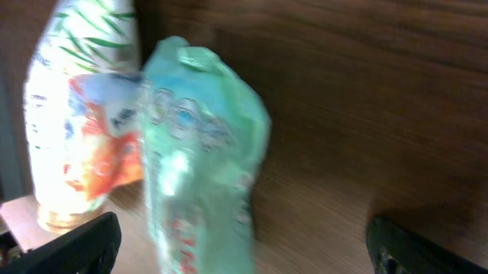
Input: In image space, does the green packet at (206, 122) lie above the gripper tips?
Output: Yes.
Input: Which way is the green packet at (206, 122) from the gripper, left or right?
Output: Left.
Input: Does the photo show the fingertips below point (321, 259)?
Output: No.
